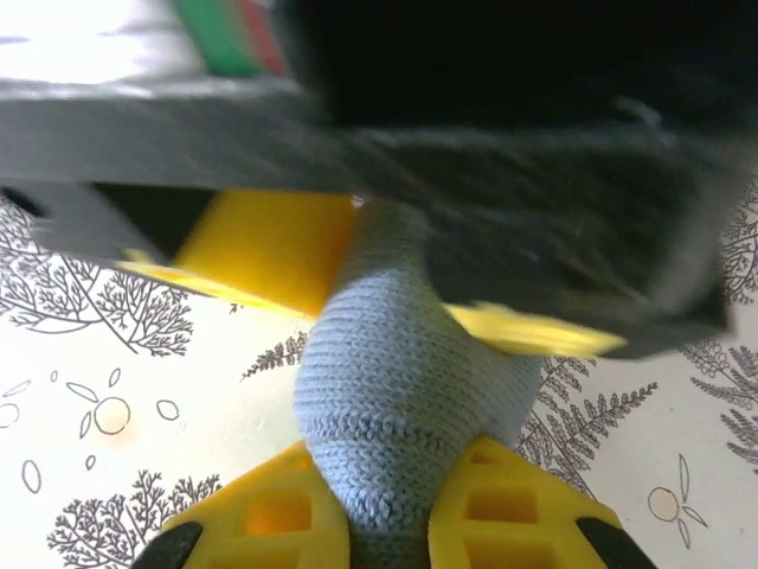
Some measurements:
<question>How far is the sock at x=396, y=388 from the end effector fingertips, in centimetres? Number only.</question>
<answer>3.1</answer>
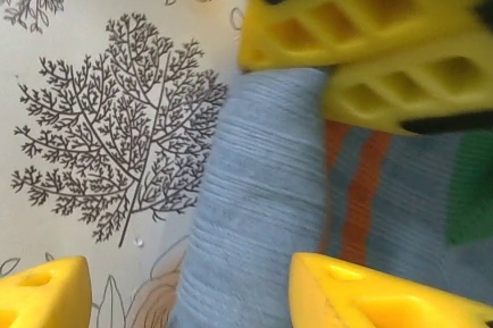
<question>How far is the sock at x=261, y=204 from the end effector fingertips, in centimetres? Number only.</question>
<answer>2.3</answer>
